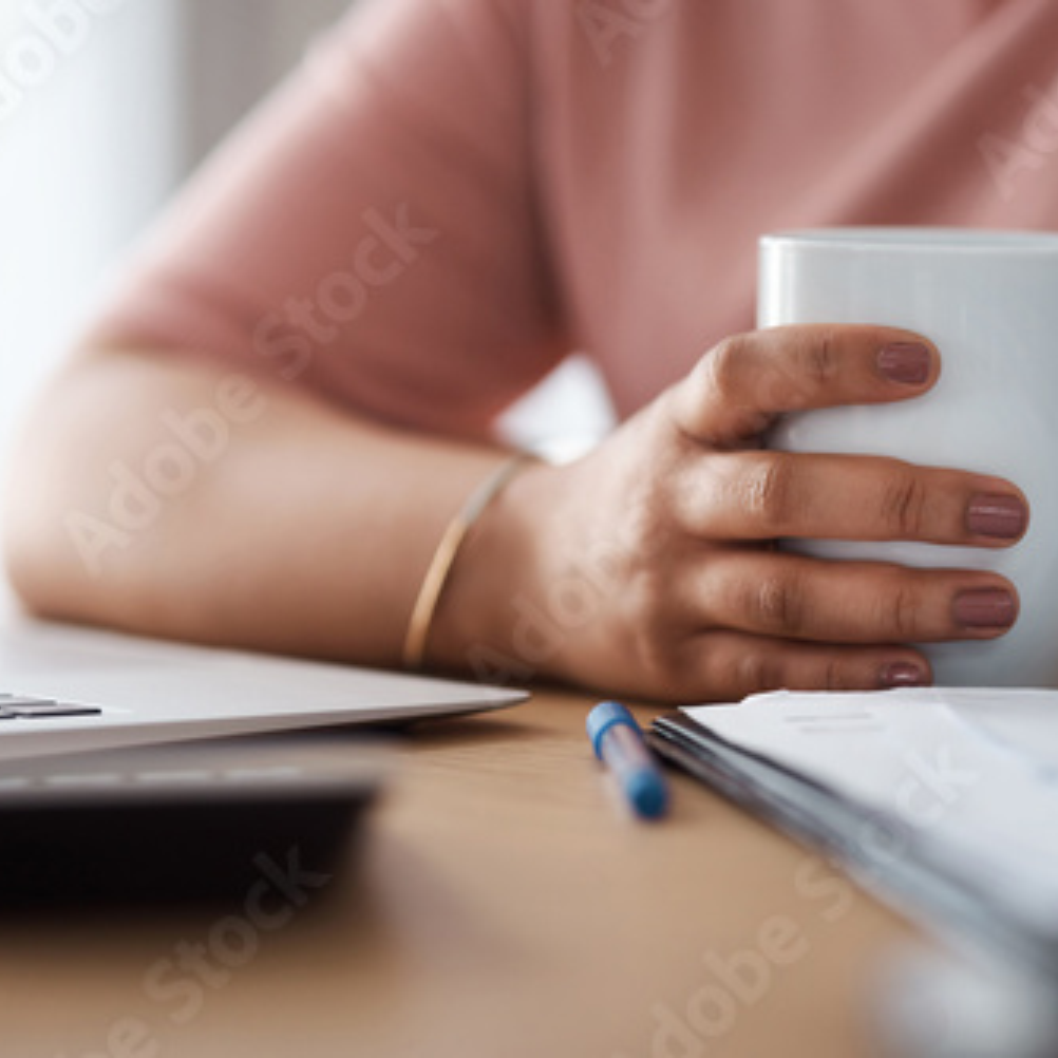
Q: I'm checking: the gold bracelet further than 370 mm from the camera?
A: Yes
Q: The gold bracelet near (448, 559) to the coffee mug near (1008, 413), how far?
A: Roughly 165 mm
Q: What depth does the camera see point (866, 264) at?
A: Roughly 621 mm
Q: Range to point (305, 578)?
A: Roughly 735 mm
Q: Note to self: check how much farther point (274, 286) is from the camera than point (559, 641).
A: Roughly 176 mm
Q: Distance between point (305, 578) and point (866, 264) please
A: Roughly 193 mm
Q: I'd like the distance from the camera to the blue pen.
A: Roughly 571 mm
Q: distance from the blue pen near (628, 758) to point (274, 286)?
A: Roughly 342 mm
